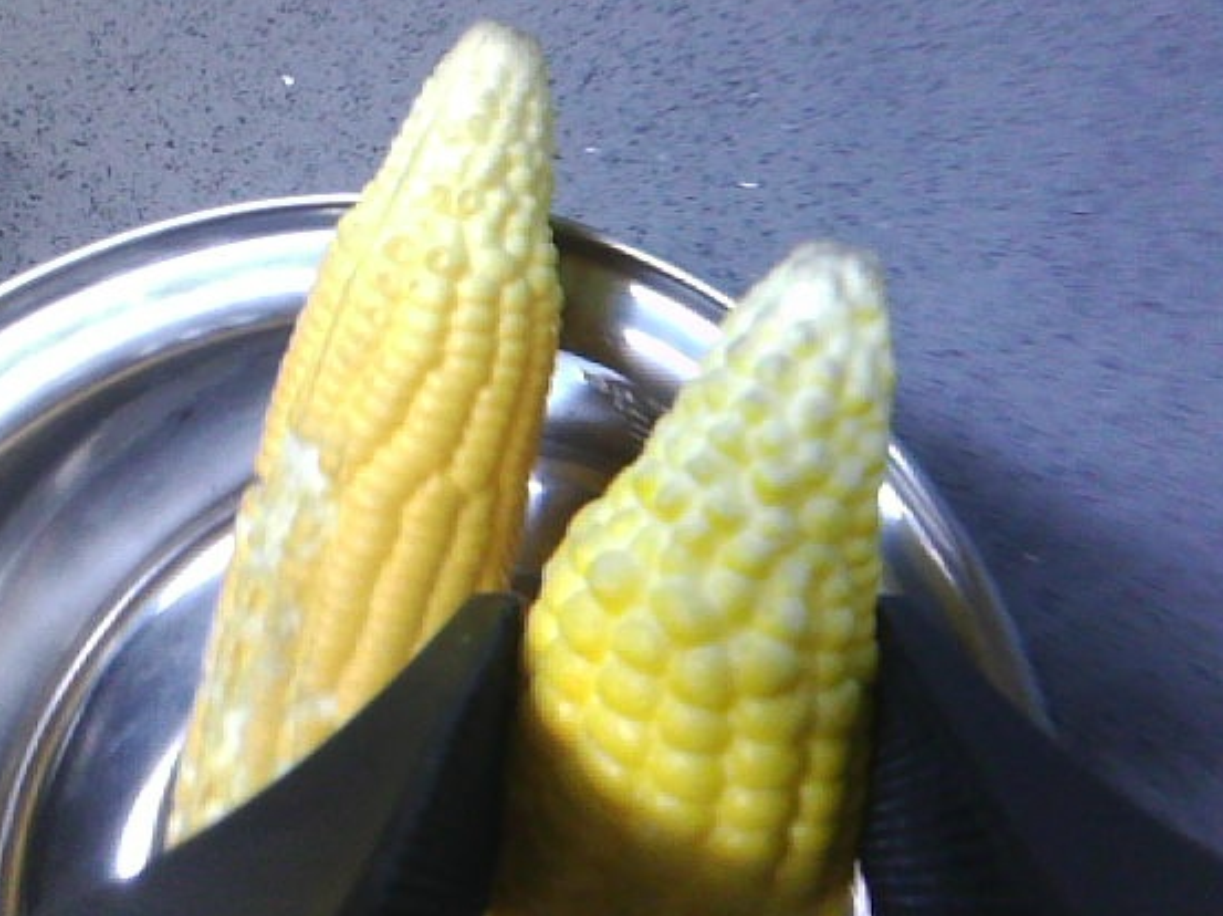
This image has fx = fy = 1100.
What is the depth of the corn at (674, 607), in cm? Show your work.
Physical span: about 3.3 cm
Endpoints: (542, 592), (871, 631)
Apparent span = sqrt((871 - 542)^2 + (631 - 592)^2) = 331 px
Depth = focal length * physical span / apparent span = 1100 * 3.3 / 331 = 11.0 cm
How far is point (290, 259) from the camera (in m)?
0.206
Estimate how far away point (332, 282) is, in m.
0.171
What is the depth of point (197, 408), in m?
0.221
